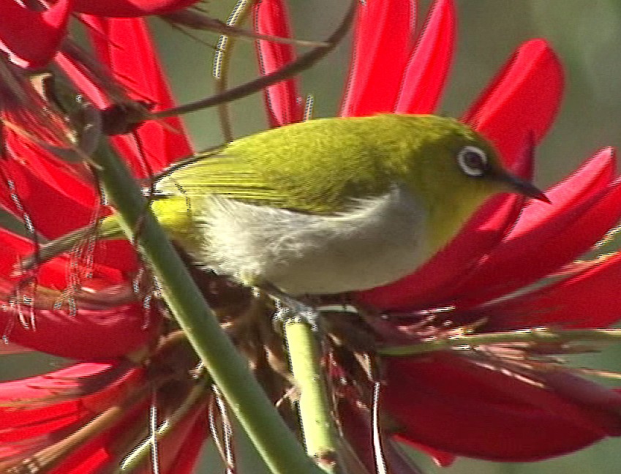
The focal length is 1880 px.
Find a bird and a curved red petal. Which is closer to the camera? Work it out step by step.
Bird: pixel (327, 201), depth ≈ 40.4 cm
Curved red petal: pixel (483, 411), depth ≈ 32.6 cm
Compare the depths: 32.6 < 40.4
Answer: curved red petal
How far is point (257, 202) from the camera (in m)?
0.40
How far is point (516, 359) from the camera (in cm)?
30.8
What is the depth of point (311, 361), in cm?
27.9
